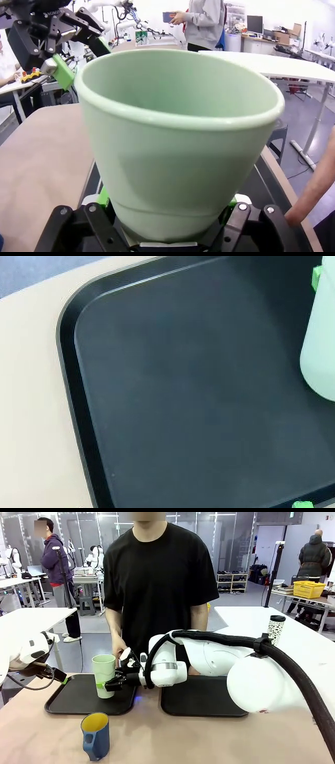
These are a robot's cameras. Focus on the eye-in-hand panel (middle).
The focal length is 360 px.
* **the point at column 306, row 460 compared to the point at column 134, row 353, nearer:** The point at column 306, row 460.
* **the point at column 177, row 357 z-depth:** 32 cm.
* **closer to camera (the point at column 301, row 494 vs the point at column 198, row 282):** The point at column 301, row 494.
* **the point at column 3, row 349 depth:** 36 cm.
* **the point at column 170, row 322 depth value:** 34 cm.
